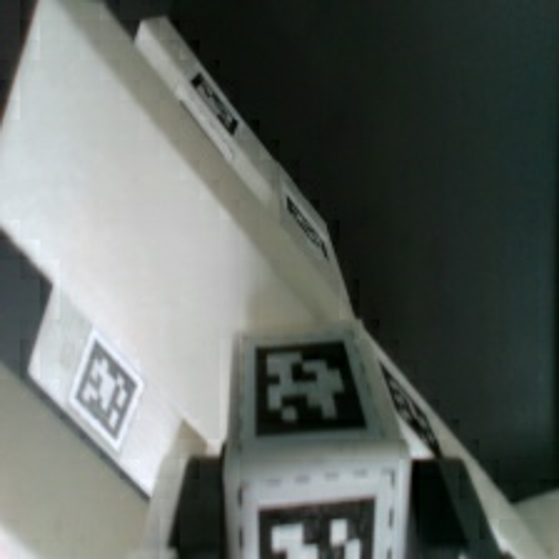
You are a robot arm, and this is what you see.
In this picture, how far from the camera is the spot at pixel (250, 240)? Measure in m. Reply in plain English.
I'd say 0.089 m.

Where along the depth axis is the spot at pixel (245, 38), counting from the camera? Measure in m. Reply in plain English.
Close to 0.177 m.

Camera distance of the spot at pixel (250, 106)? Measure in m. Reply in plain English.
It's 0.182 m away.

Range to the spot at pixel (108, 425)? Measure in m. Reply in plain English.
It's roughly 0.171 m from the lens.

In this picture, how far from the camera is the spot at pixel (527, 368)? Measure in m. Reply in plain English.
The camera is 0.209 m from the spot at pixel (527, 368).

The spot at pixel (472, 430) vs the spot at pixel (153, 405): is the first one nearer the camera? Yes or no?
No.

